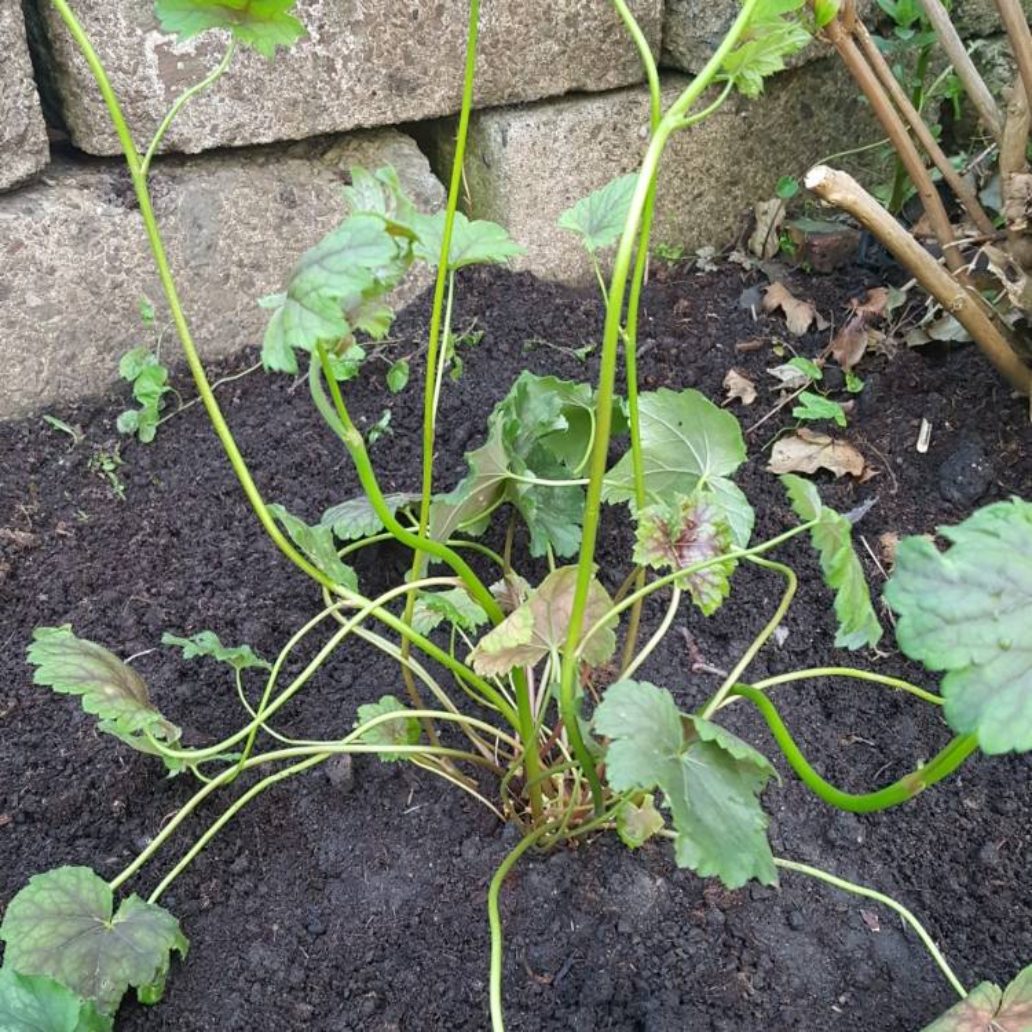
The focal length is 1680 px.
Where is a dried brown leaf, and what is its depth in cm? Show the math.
Position in the image: (815, 454)
Endpoints: (771, 452), (863, 458)
Size in pixels = √((863 - 771)² + (458 - 452)²) = 92 px
Physical size ≈ 5.1 cm
Depth = focal length · physical size / size in pixels = 1680 · 5.1 / 92 = 93.1 cm
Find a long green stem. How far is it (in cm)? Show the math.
Position in the image: (430, 549)
Endpoints: (314, 363), (541, 809)
Size in pixels = √((541 - 314)² + (809 - 363)²) = 500 px
Physical size ≈ 19.6 cm
Depth = focal length · physical size / size in pixels = 1680 · 19.6 / 500 = 65.9 cm
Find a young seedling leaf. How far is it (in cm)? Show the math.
Position in the image: (691, 780)
Endpoints: (611, 687), (776, 879)
Size in pixels = √((776 - 611)² + (879 - 687)²) = 253 px
Physical size ≈ 9.5 cm
Depth = focal length · physical size / size in pixels = 1680 · 9.5 / 253 = 63.1 cm
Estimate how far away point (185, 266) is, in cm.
95.3
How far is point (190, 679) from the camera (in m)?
0.82
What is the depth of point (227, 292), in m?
0.97
